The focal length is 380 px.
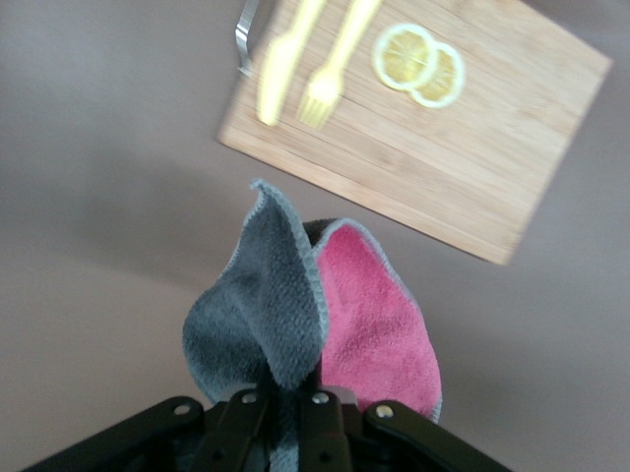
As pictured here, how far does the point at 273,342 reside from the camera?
0.13 meters

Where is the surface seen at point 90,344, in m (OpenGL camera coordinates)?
(-0.233, -0.107, -0.386)

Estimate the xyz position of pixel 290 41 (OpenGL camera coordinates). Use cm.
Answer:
(-2.4, 17.6, -33.6)

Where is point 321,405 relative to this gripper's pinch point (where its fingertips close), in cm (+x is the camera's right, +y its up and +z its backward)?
(1.1, 1.3, 5.1)

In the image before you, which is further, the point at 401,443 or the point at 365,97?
the point at 365,97

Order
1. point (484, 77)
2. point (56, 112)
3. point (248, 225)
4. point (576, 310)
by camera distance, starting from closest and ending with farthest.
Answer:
1. point (248, 225)
2. point (56, 112)
3. point (484, 77)
4. point (576, 310)

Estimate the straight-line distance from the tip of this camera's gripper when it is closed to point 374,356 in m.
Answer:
0.04

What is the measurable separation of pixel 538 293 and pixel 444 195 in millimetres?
181

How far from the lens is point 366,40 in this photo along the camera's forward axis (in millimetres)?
347

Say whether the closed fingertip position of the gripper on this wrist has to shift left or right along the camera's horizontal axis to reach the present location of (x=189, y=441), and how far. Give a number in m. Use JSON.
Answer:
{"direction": "left", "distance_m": 0.026}

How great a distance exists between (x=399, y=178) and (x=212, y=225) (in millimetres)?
192

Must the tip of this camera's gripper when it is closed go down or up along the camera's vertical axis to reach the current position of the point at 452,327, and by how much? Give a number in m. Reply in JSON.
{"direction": "down", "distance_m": 0.040}

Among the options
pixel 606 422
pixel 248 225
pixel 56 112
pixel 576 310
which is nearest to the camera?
pixel 248 225

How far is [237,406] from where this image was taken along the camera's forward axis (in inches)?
4.46

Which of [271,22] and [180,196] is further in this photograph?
[180,196]

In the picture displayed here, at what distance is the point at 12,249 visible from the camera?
1.168ft

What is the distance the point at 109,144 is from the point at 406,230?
0.994 ft

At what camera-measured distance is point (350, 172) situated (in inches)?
14.69

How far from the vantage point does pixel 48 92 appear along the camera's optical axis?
333 mm

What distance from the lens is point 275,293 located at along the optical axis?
133 mm

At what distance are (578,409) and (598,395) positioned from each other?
0.03 m

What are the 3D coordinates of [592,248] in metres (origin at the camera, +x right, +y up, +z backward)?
(0.325, -0.010, -0.448)

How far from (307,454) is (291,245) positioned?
0.07 metres

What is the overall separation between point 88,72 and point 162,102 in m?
0.07

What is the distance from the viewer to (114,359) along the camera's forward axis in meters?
0.39

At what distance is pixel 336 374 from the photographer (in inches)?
6.34

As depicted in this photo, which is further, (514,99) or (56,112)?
(514,99)
